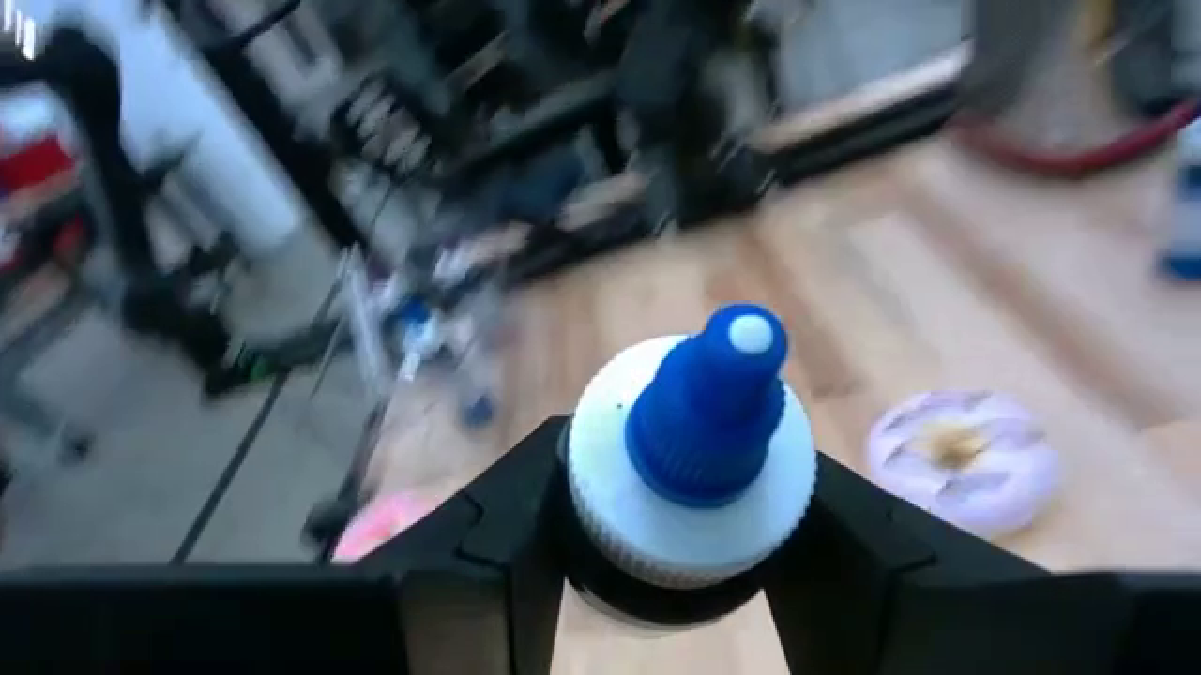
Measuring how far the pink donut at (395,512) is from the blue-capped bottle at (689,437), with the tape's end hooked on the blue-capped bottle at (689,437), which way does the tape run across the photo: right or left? left
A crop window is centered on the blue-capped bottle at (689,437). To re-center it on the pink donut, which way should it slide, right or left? left
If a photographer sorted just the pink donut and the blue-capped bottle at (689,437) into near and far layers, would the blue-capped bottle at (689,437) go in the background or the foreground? the foreground
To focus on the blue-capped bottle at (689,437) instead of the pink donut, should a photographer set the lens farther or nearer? nearer
